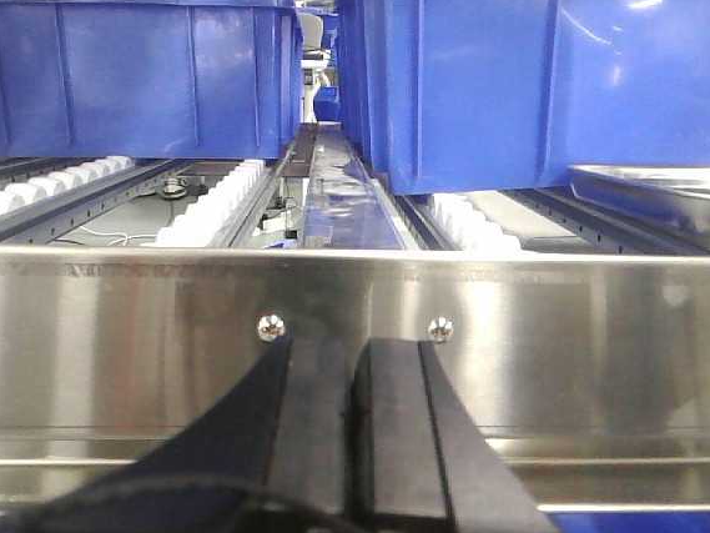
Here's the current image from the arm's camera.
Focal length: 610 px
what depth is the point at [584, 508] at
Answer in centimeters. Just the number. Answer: 23.7
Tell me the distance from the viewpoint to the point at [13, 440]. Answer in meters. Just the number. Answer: 0.219
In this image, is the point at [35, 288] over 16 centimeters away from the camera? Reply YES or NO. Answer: YES
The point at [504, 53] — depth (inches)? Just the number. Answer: 17.5
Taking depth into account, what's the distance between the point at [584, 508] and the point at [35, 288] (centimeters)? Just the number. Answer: 21.3
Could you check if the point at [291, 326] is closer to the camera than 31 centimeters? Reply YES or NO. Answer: YES
